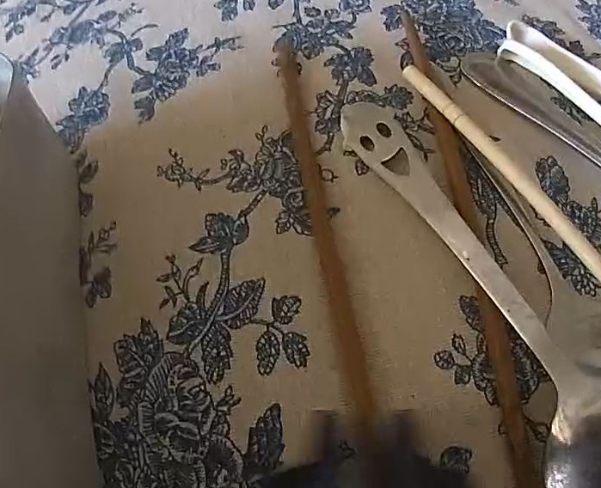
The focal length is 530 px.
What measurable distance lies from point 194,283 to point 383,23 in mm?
134

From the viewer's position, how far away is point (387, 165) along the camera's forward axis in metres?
0.17

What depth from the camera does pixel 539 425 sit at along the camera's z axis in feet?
0.40

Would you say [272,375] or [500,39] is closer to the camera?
[272,375]

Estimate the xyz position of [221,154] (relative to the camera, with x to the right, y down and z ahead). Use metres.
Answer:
(-0.028, -0.031, 0.180)

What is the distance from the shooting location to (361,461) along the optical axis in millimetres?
123

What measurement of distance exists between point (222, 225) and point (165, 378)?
5.1cm

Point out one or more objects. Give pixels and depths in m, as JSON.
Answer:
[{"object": "brown chopstick", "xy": [323, 243], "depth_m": 0.156}]

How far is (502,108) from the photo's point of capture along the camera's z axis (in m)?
0.18

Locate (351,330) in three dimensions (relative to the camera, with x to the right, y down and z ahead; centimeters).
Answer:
(1.4, 2.3, 14.1)

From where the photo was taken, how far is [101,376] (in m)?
0.14

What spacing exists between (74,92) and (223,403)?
6.14 inches

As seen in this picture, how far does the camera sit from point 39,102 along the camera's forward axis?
214mm

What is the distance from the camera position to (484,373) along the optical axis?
0.13m

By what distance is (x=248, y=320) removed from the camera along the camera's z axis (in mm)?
147

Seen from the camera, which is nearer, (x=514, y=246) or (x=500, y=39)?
(x=514, y=246)

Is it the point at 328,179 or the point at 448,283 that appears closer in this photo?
the point at 448,283

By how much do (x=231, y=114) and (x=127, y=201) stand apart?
1.92 inches
